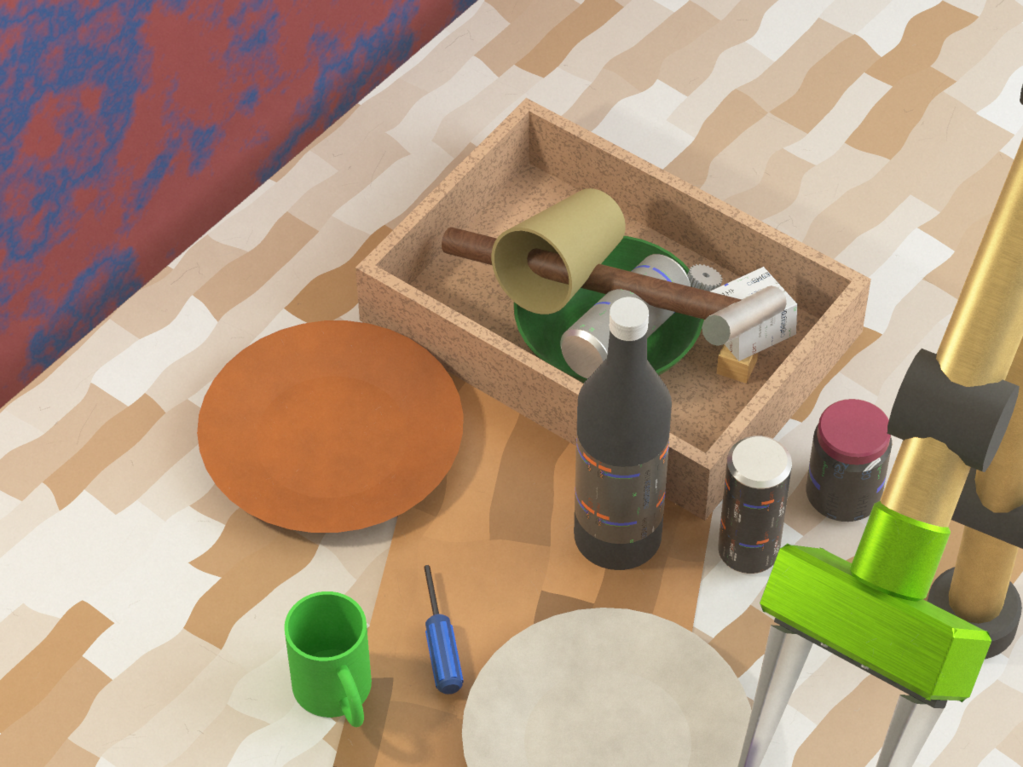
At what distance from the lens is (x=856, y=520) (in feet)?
7.425

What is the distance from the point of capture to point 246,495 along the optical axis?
7.436 ft

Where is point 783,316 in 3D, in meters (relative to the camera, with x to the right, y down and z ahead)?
(0.240, -0.059, 2.323)

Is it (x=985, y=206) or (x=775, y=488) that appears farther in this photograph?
(x=985, y=206)

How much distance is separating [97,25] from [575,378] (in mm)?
517

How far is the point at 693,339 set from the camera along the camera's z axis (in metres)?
2.326

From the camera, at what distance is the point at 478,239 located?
2.380 metres

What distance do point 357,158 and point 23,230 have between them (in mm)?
353

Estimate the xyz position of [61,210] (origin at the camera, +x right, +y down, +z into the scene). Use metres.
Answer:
(-0.408, -0.156, 2.379)

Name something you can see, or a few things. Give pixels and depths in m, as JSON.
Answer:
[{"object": "bottle", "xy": [621, 448], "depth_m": 2.101}, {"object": "screwdriver", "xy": [442, 646], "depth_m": 2.167}]

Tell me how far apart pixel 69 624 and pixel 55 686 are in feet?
0.200

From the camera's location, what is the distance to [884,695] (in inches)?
85.18

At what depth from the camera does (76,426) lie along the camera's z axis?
233.6cm

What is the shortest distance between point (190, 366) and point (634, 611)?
483mm

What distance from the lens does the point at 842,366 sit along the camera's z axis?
237.6cm

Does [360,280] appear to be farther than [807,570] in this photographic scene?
Yes

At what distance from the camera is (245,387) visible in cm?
234.4

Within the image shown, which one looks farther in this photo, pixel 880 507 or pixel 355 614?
pixel 355 614
